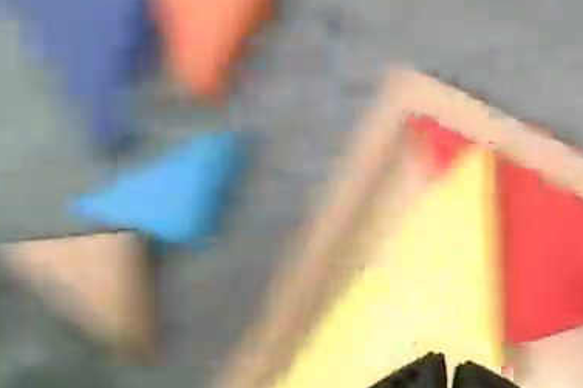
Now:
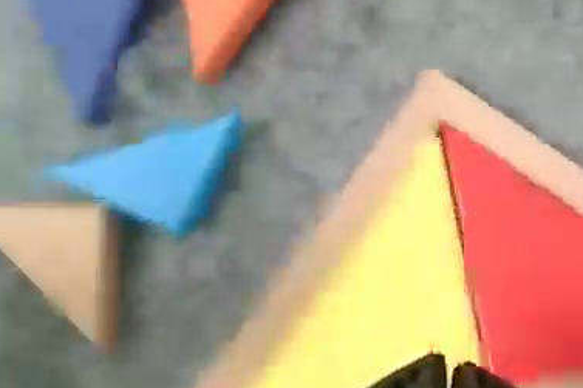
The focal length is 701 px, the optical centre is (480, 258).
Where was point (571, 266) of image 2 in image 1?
[554, 232]
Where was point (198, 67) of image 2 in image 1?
[195, 89]
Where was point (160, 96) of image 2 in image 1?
[166, 121]
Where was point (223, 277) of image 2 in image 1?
[242, 279]
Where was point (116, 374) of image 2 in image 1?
[158, 377]
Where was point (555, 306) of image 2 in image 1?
[544, 270]
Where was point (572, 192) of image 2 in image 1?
[548, 164]
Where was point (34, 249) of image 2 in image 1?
[71, 274]
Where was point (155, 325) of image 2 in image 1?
[187, 329]
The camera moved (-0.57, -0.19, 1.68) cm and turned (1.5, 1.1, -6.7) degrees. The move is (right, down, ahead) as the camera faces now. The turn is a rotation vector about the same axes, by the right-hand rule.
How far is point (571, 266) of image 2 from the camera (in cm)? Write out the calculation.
Same point in image 1: (554, 232)
Lens distortion: small
With the camera's turn undone = (554, 232) rotated by (-1.5, -1.1, 6.7) degrees = (542, 258)
Disparity in x = 542 - 571 = -29 px
Pixels from centre = 542 - 480 = 62 px
Depth = (focal length * move right - pixels from centre * move ahead) / disparity = (701 * (-0.57) - 62 * 1.68) / (-29) = (-399.57 - 104.16) / (-29) = -503.73 / (-29) = 17.4 cm
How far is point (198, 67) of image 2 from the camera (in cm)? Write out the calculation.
Same point in image 1: (195, 89)
Lens distortion: small
With the camera's turn undone = (195, 89) rotated by (-1.5, -1.1, 6.7) degrees = (202, 74)
Disparity in y = 74 - 67 = 7 px, too small to triangulate
Estimated depth ≈ 17.5 cm
